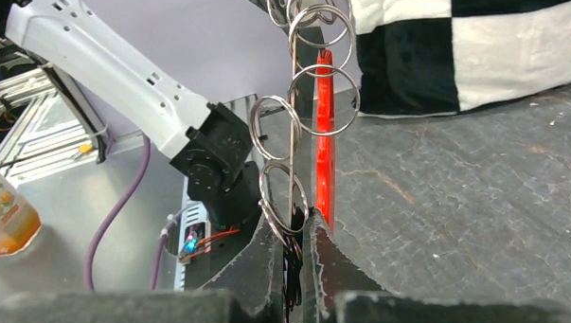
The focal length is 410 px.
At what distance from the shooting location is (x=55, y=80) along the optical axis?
2.256 ft

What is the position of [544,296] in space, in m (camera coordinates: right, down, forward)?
(0.232, 0.122, 0.354)

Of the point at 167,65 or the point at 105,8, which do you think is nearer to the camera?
the point at 105,8

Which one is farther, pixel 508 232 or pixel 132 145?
pixel 132 145

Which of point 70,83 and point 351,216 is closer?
point 351,216

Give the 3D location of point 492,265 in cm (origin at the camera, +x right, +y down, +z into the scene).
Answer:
(20.4, 10.2, 39.0)

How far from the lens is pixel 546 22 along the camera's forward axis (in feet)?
1.577

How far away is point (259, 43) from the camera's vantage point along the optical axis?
2.412 ft

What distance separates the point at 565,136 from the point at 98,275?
0.614m

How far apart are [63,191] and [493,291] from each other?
669 millimetres

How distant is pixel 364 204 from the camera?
49.9 cm

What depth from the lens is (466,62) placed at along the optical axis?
0.526m

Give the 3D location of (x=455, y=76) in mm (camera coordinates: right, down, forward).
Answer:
(228, -114, 541)

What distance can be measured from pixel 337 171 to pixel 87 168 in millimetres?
467

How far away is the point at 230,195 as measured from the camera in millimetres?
481

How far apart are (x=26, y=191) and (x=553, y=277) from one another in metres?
0.805

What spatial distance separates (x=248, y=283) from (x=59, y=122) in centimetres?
99.9

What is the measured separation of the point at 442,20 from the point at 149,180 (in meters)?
0.492

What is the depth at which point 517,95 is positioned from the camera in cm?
54.6

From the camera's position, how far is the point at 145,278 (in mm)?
505

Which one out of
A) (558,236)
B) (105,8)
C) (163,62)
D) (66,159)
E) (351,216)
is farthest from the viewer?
(66,159)

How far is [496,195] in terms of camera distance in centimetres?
45.1

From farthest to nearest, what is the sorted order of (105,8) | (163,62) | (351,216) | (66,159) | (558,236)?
(66,159)
(163,62)
(105,8)
(351,216)
(558,236)
